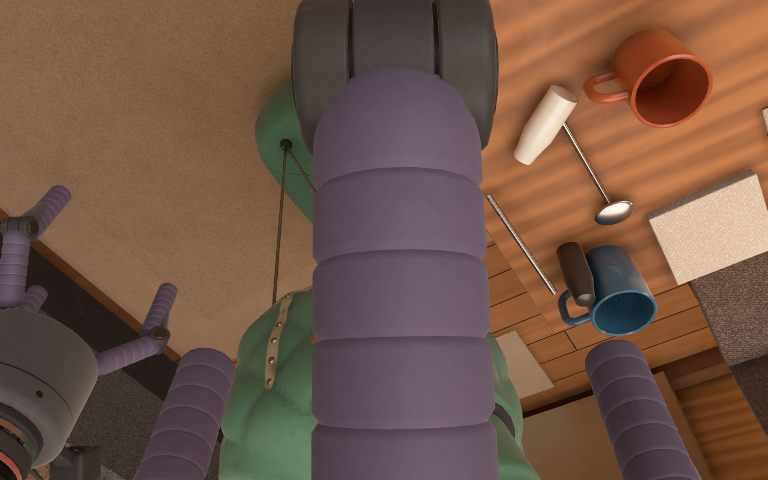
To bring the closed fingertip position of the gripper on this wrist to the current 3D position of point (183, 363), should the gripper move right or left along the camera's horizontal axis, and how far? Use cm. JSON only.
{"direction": "left", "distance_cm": 5.3}

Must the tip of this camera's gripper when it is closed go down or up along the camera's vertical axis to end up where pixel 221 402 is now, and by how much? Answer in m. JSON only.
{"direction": "down", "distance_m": 0.032}

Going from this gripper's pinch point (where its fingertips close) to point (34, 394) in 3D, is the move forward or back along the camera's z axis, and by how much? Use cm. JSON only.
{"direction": "forward", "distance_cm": 17.9}

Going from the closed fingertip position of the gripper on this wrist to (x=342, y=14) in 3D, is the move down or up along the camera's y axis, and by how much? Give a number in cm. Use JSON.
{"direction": "up", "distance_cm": 2.4}

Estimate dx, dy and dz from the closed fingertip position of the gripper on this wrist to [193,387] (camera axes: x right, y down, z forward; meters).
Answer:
(-0.048, 0.027, 0.004)

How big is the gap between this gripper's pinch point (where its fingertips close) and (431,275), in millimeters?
92

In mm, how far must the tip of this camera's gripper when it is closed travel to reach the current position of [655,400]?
61

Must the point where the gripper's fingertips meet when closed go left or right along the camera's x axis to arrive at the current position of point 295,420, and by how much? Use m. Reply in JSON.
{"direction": "left", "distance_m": 0.109}

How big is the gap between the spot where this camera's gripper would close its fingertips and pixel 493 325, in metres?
1.859

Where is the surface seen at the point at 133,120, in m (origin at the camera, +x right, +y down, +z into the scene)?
(-0.627, -0.299, 1.498)

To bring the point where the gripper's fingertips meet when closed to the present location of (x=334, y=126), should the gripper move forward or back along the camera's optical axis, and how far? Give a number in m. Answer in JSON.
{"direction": "back", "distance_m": 0.087}

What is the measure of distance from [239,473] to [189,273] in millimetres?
1157

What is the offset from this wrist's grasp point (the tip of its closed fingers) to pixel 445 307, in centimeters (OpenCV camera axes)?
(0.0, -0.2, -9.2)

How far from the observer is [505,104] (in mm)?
683

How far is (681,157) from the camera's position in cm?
72.0

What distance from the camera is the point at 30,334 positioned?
32.9 centimetres

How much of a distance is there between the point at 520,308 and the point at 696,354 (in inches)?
25.18

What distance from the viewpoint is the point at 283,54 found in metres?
1.388

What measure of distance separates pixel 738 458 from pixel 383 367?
6.991 feet

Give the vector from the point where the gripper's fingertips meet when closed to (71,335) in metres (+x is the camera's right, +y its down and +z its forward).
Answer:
(-0.185, 0.049, 0.213)
